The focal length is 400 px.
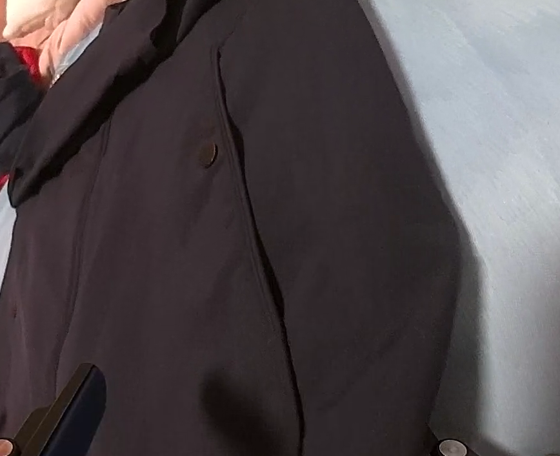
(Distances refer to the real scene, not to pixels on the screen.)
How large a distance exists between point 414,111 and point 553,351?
0.258ft

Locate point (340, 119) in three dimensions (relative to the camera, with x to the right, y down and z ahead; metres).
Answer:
(0.020, -0.035, 0.125)

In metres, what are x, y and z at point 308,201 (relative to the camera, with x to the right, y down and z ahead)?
(0.009, -0.008, 0.123)

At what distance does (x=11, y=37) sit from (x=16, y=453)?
2.744 feet

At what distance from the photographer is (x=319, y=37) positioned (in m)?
0.145

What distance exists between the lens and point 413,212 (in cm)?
9.9

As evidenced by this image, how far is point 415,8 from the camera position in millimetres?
126

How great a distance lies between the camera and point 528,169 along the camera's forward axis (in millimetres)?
90

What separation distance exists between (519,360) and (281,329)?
6.6cm

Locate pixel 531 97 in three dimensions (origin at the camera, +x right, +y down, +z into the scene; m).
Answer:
(0.073, -0.038, 0.094)

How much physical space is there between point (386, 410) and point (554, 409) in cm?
4.2

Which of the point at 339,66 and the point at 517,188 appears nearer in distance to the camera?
the point at 517,188

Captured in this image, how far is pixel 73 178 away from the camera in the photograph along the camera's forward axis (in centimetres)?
31.0

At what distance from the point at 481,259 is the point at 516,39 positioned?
0.071m

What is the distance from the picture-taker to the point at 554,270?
80mm

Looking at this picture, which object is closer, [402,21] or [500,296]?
[500,296]

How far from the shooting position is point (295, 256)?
0.391 feet

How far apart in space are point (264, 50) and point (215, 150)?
50mm

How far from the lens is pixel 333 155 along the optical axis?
0.122m

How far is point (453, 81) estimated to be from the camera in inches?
4.32
